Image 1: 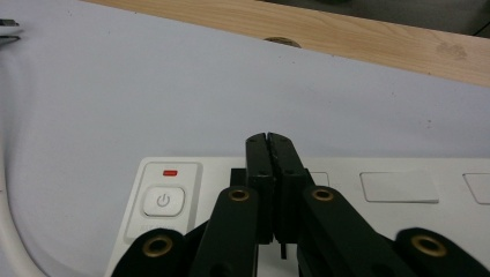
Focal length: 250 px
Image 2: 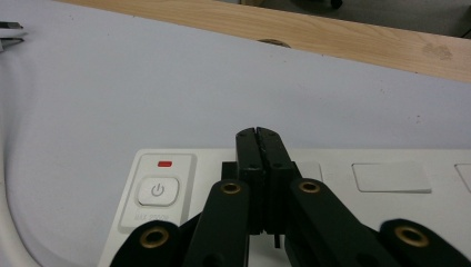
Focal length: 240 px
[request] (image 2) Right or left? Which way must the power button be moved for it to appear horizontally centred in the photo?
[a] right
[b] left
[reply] a
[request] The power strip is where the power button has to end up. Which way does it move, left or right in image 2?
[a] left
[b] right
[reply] b
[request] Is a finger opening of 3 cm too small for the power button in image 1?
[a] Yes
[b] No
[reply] b
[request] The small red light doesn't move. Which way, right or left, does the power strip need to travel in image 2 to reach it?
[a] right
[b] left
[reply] b
